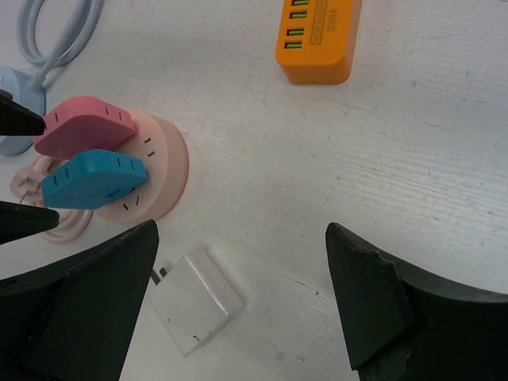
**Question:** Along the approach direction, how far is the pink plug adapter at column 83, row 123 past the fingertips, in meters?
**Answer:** 0.10 meters

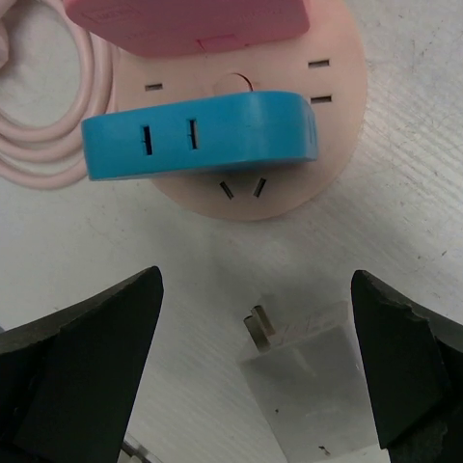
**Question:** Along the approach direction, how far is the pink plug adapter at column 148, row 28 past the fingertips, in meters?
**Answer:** 0.04 meters

